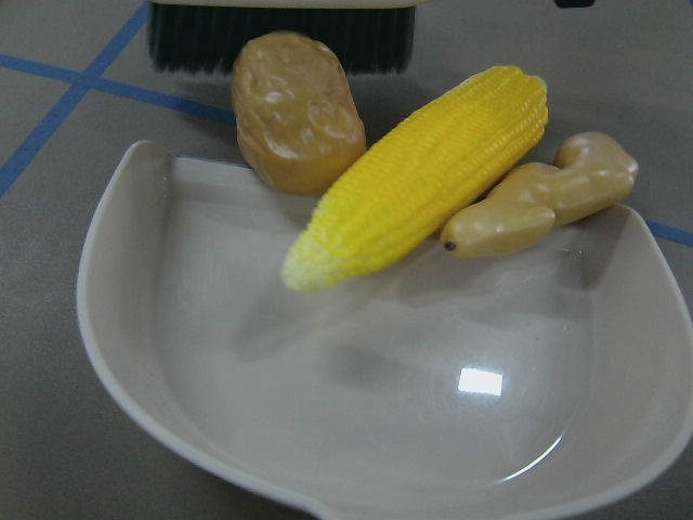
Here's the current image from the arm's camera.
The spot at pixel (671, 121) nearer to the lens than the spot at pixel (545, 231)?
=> no
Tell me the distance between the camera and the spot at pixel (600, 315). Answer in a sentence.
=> From the lens, the spot at pixel (600, 315) is about 234 millimeters away.
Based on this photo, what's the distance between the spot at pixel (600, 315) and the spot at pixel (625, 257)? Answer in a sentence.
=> Measured in 3D, the distance from the spot at pixel (600, 315) to the spot at pixel (625, 257) is 31 millimeters.
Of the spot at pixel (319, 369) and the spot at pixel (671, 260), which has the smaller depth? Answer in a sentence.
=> Checking the spot at pixel (319, 369) against the spot at pixel (671, 260), the one with less depth is the spot at pixel (319, 369).
